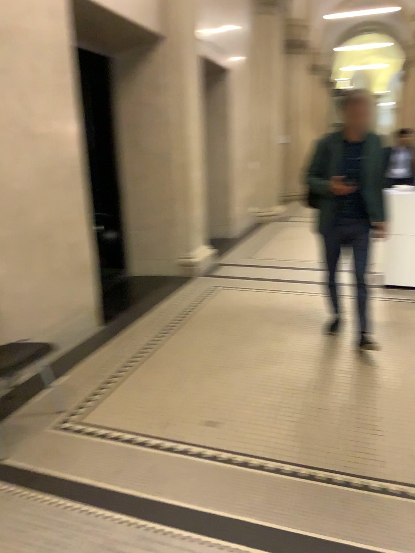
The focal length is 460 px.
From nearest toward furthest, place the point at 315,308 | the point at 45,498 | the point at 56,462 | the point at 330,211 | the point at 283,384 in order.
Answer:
1. the point at 45,498
2. the point at 56,462
3. the point at 283,384
4. the point at 330,211
5. the point at 315,308

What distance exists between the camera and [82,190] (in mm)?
3629

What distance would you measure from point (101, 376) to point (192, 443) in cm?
105

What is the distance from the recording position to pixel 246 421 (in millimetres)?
2621

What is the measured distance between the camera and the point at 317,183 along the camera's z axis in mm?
3451

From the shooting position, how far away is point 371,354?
343 centimetres

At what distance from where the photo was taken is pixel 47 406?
2.85m

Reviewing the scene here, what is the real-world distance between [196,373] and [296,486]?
4.13 ft

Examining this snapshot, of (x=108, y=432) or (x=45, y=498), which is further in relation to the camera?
(x=108, y=432)

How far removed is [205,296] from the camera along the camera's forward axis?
4.88 m

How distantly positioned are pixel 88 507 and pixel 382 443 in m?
1.48

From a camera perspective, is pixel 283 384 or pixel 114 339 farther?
pixel 114 339

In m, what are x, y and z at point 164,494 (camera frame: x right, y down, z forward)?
(-0.20, 0.99, 2.07)

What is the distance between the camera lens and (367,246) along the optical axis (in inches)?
137

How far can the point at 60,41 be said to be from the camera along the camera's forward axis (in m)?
3.35

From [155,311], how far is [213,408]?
1.84 metres

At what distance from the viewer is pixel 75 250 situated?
144 inches

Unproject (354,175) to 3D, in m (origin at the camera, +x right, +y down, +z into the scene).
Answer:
(1.07, -0.73, 3.38)

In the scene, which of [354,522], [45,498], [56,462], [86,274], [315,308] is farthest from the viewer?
[315,308]

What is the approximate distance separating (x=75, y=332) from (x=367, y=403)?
2.25 metres

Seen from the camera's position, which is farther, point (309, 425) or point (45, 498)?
point (309, 425)

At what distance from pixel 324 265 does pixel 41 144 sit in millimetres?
2379

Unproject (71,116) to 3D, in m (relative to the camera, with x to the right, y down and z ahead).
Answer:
(-1.03, -1.19, 3.47)
